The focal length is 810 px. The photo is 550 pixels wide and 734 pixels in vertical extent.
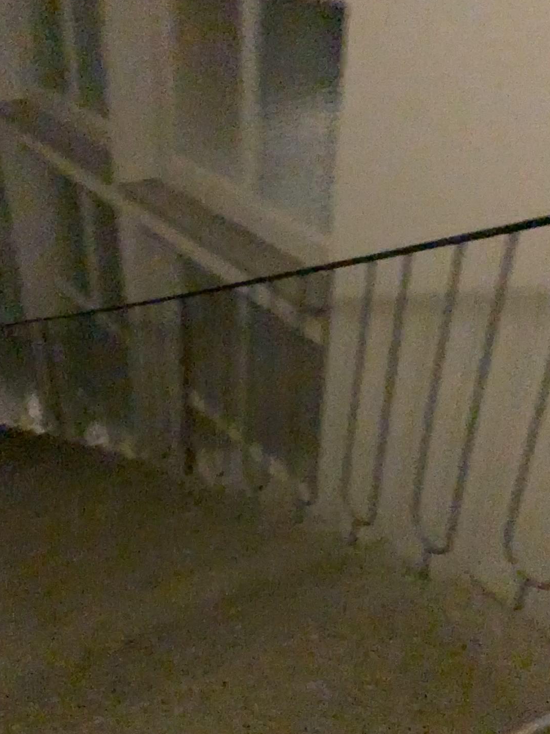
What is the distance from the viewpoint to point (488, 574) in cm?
246

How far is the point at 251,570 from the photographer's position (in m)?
2.23

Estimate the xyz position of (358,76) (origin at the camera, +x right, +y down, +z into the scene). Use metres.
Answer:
(0.23, -0.81, 2.29)

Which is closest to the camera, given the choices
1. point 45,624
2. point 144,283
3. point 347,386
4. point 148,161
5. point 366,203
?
point 45,624

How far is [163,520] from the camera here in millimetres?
2901

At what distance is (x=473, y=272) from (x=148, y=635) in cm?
125

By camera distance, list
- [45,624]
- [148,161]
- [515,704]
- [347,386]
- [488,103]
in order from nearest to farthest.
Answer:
1. [515,704]
2. [488,103]
3. [45,624]
4. [347,386]
5. [148,161]

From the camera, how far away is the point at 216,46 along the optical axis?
331 cm

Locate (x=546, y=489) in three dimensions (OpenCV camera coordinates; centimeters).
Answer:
(73, 33, 220)

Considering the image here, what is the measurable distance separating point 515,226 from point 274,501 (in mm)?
1448

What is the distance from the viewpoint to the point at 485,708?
1555 millimetres

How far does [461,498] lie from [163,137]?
229cm

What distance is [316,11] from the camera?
106 inches

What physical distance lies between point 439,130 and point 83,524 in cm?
192

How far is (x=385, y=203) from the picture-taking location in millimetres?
2358

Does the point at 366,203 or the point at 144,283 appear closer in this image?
the point at 366,203

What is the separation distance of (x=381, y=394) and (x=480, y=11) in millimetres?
1080

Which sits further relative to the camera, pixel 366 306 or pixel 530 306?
pixel 366 306

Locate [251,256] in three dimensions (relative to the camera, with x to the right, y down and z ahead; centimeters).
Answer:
(-10, -45, 332)

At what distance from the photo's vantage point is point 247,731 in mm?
1496

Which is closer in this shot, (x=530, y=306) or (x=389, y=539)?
(x=530, y=306)

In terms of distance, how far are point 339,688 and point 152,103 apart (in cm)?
294

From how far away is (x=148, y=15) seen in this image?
11.8 feet
